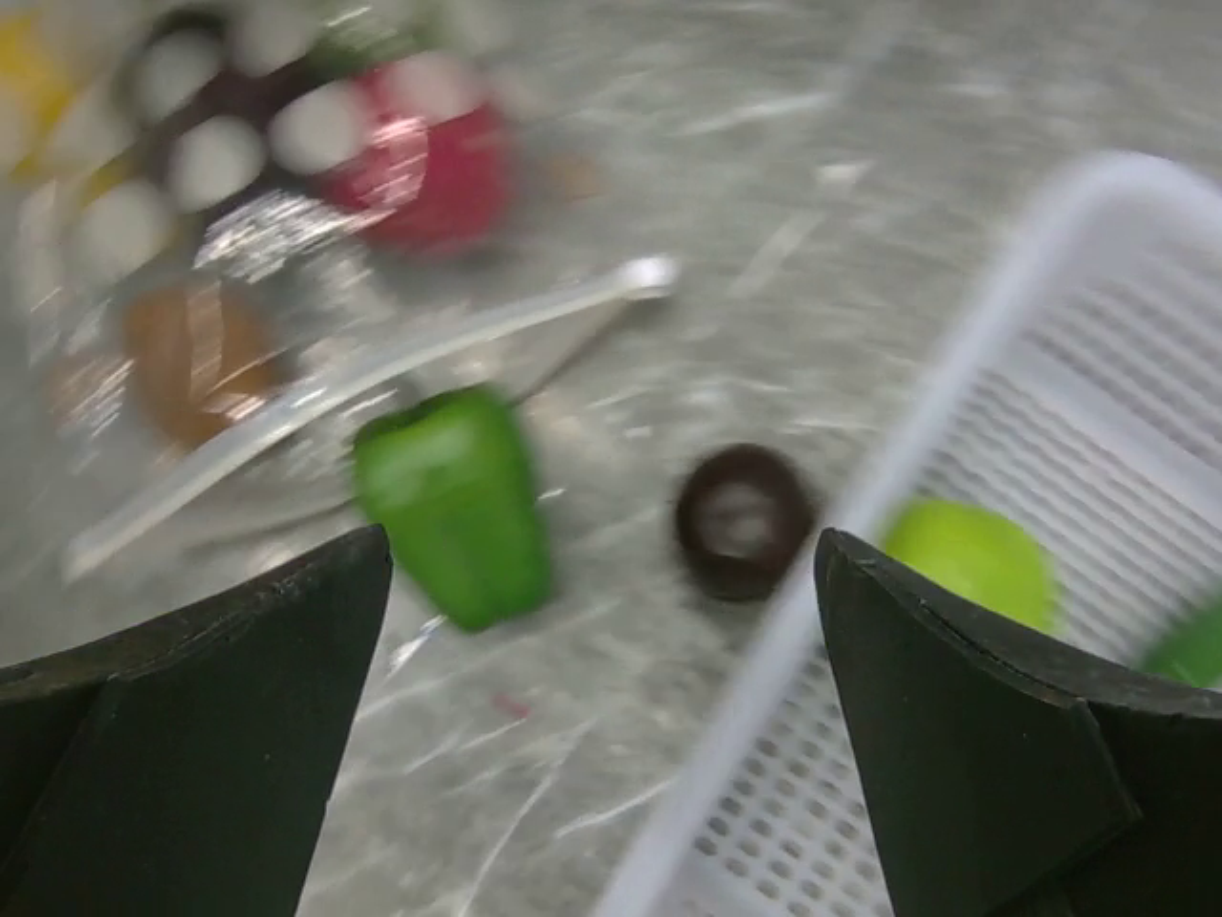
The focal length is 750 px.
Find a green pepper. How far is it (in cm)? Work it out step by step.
Pixel: (443, 467)
Opposite edges: (417, 405), (498, 619)
Apparent span = sqrt((498 - 417)^2 + (619 - 405)^2) = 229 px
Physical span: about 8.5 cm
Depth = focal length * physical span / apparent span = 750 * 8.5 / 229 = 27.8 cm
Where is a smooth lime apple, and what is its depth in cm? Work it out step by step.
Pixel: (969, 549)
Opposite edges: (901, 516), (1054, 593)
Apparent span = sqrt((1054 - 901)^2 + (593 - 516)^2) = 171 px
Physical span: about 6.3 cm
Depth = focal length * physical span / apparent span = 750 * 6.3 / 171 = 27.6 cm
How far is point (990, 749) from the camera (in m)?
0.079
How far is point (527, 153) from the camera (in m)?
0.349
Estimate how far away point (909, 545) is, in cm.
27.9
